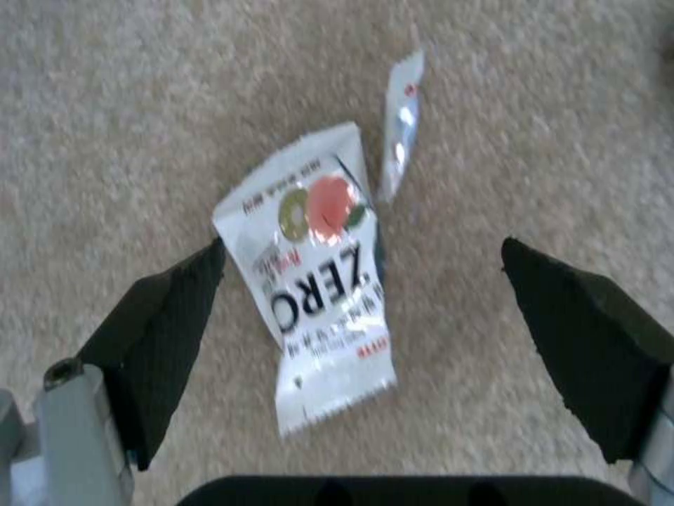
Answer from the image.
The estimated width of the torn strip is 1.4 cm.
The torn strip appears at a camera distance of 13.8 cm.
